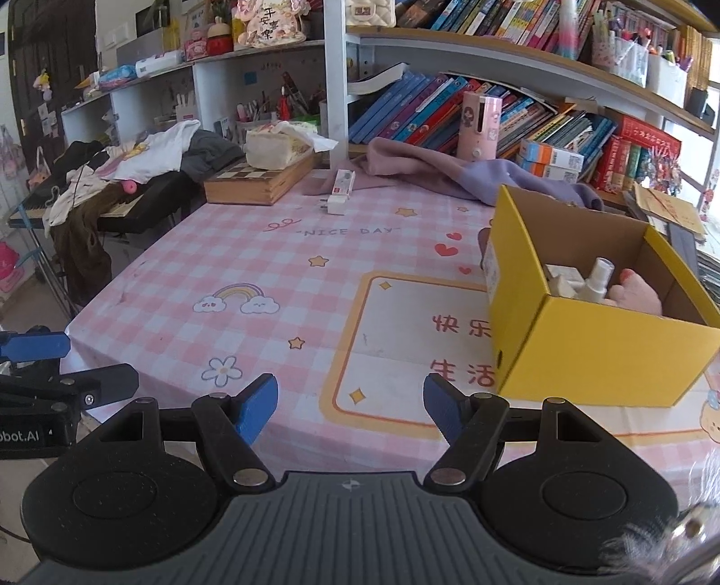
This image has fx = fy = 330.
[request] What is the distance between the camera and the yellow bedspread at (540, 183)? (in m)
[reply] I don't see the yellow bedspread anywhere in the frame.
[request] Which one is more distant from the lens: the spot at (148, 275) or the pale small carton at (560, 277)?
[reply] The spot at (148, 275) is the more distant one.
